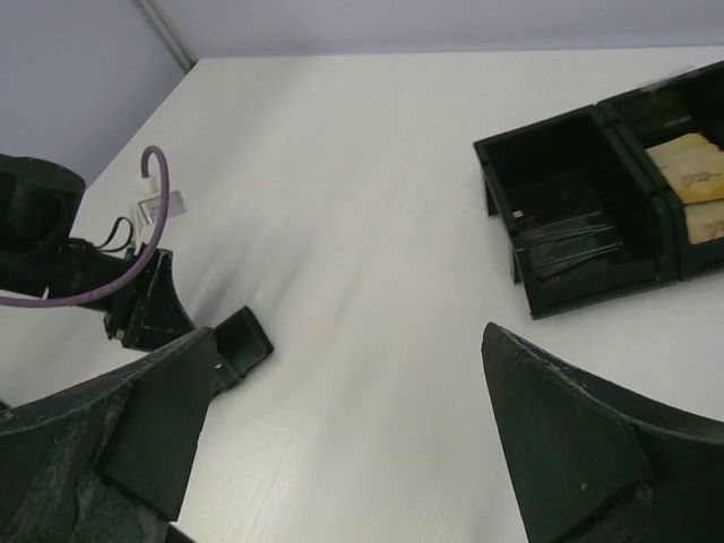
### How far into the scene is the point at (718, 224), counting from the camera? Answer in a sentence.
The distance between the lens and the point at (718, 224) is 0.391 m.

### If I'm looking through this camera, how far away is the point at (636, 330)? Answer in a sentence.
As far as I can tell, the point at (636, 330) is 0.375 m from the camera.

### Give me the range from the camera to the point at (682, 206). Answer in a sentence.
Seen from the camera, the point at (682, 206) lies at a depth of 0.338 m.

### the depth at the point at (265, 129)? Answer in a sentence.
From where the picture was taken, the point at (265, 129) is about 0.708 m away.

